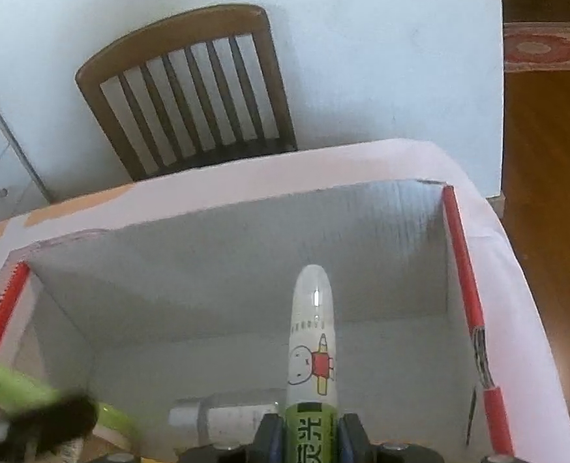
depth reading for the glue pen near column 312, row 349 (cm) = 15.2
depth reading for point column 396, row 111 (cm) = 117.1
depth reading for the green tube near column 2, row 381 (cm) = 17.1
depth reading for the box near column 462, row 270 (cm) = 20.4
